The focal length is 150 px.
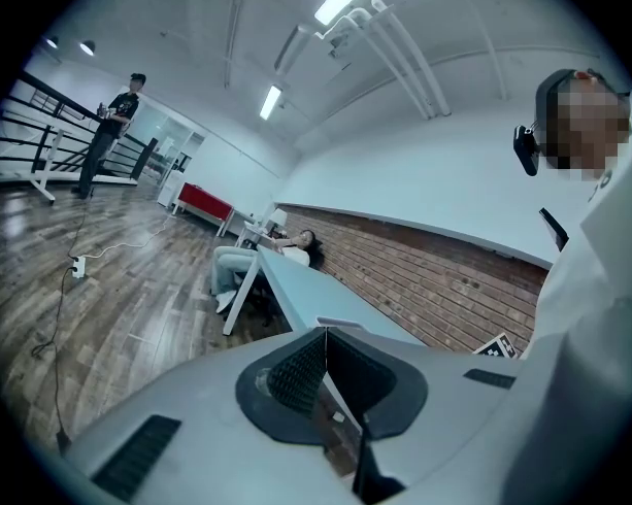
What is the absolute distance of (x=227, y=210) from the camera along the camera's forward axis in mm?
3153

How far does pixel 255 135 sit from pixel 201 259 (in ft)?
11.72

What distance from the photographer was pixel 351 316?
0.62 m

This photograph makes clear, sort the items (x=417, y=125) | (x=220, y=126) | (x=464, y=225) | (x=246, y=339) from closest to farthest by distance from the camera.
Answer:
(x=464, y=225)
(x=246, y=339)
(x=417, y=125)
(x=220, y=126)

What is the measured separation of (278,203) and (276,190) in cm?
66.9

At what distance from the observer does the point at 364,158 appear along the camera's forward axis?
1758 millimetres

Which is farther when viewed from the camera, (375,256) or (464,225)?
(375,256)

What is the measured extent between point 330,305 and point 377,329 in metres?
0.25

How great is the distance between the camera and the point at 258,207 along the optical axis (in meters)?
3.96

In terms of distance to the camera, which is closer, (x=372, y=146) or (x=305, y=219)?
(x=372, y=146)

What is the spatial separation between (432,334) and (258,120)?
536.3cm

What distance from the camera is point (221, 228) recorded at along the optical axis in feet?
10.70

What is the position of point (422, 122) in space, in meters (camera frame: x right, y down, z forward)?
(1.178, -1.474, 1.220)

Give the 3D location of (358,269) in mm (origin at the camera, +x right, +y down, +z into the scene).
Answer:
(376, 152, 1349)

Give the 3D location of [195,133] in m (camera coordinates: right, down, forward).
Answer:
(-3.090, -3.015, 2.814)

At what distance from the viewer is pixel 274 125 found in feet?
10.88

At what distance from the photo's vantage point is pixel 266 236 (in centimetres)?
180.0

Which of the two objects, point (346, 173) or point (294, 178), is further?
point (294, 178)

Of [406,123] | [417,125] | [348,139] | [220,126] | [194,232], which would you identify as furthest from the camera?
[220,126]

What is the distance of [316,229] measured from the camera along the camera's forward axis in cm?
215.3

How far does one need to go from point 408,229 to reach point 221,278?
1.63m

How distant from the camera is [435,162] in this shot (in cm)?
97.7

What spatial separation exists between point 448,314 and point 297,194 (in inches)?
115.50
